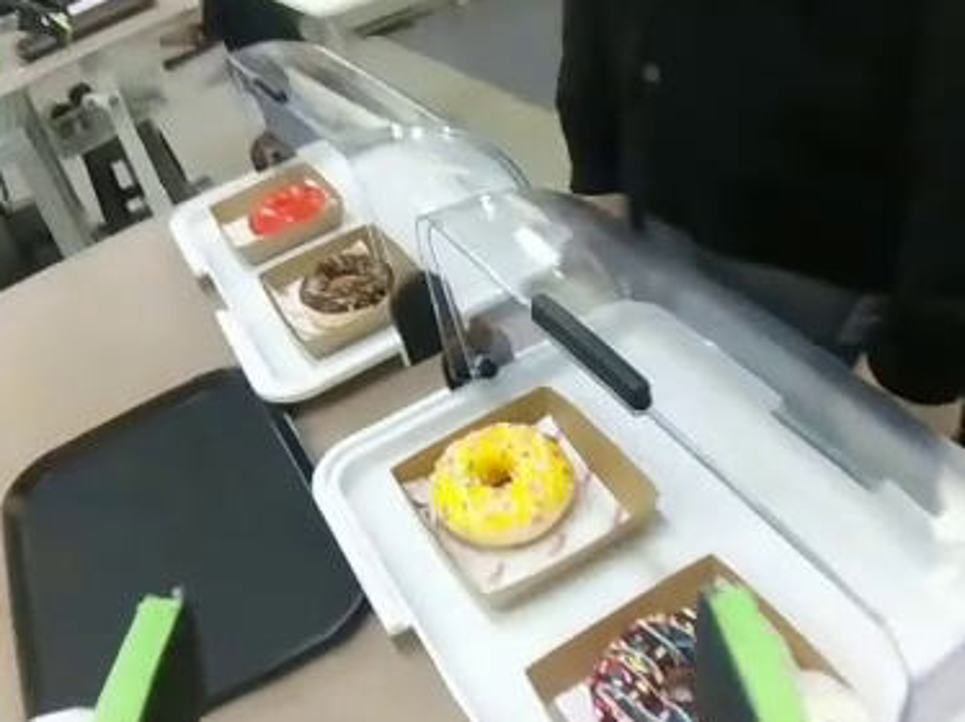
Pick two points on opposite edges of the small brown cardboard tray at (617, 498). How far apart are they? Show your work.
True span: about 12.7 cm
Opposite edges: (438, 543), (612, 443)
Apparent span = sqrt((612 - 438)^2 + (543 - 443)^2) = 201 px
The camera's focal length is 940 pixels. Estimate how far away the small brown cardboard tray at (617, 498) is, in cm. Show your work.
Depth = focal length * true span / apparent span = 940 * 12.7 / 201 = 59.4 cm
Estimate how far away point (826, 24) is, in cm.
43.3
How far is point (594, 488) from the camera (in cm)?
56.7
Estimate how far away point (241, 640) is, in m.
0.600
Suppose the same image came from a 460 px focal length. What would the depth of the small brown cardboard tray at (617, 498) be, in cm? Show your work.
Depth = focal length * true span / apparent span = 460 * 12.7 / 201 = 29.1 cm
